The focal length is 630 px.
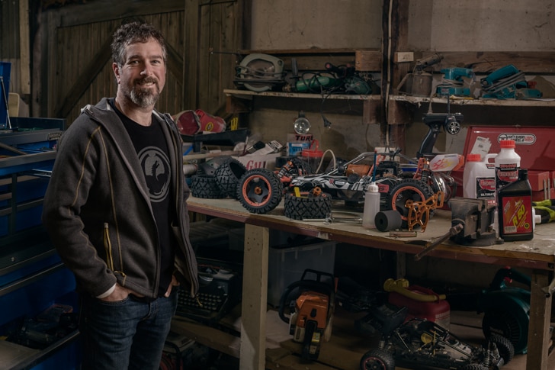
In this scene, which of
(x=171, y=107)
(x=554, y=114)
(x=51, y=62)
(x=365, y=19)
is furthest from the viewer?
(x=51, y=62)

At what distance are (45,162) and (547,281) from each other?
200 centimetres

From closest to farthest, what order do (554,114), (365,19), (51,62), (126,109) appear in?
(126,109) < (554,114) < (365,19) < (51,62)

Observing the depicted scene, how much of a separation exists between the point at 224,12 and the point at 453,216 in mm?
2910

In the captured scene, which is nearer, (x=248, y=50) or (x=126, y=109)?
(x=126, y=109)

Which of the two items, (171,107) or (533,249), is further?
(171,107)

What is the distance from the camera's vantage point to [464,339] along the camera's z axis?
9.79 ft

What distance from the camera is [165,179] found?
7.28 ft

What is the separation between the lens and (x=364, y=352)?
2967 mm

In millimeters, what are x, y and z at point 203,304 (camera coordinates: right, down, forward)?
(-403, 645, 3422)

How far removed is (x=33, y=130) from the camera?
9.86ft

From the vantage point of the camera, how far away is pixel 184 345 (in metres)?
3.42

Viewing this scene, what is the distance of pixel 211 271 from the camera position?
3465 millimetres

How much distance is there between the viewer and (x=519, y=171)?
2.35 metres

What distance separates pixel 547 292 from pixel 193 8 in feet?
11.5

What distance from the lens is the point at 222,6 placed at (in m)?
4.64

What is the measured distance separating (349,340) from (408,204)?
90cm

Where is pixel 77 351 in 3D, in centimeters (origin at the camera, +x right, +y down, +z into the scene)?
(-80, 66, 252)

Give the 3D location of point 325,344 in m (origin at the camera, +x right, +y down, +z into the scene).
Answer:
(0.23, 0.77, 3.04)

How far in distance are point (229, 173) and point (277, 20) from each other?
1649 mm

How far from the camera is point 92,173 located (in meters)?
2.02

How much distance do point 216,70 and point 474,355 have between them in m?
2.92

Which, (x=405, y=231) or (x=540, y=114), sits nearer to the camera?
(x=405, y=231)
